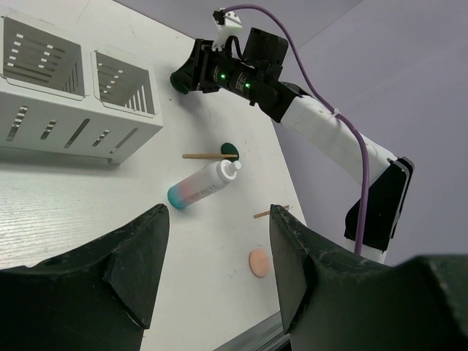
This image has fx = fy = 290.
jaw tip to the white two-compartment box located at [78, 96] distance: 10 inches
